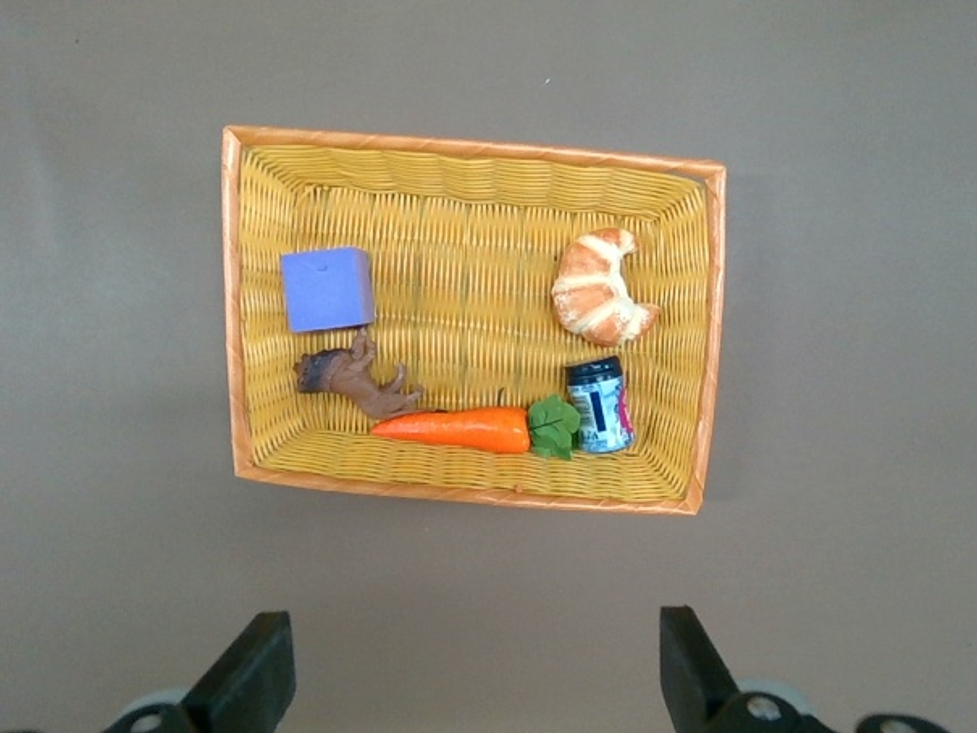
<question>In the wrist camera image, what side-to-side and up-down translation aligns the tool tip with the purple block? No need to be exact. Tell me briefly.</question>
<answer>Just 139 mm left and 99 mm up.</answer>
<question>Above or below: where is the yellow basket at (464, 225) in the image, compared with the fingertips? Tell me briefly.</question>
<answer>The yellow basket at (464, 225) appears above the fingertips in the image.</answer>
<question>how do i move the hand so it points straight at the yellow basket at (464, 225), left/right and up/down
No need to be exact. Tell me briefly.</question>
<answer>That's 35 mm left and 159 mm up.</answer>
